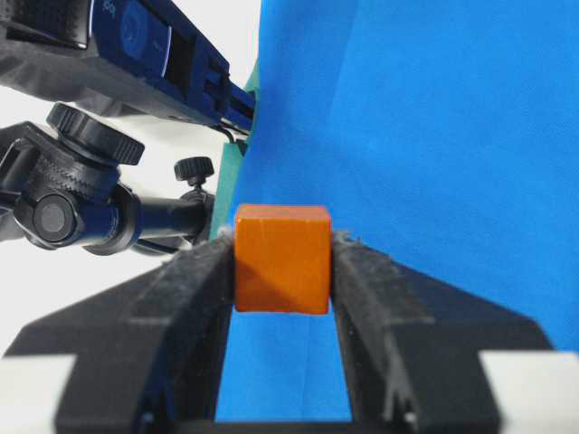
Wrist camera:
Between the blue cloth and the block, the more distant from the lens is the blue cloth.
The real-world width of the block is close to 0.9 in.
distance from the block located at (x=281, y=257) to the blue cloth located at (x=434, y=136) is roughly 9.8 in
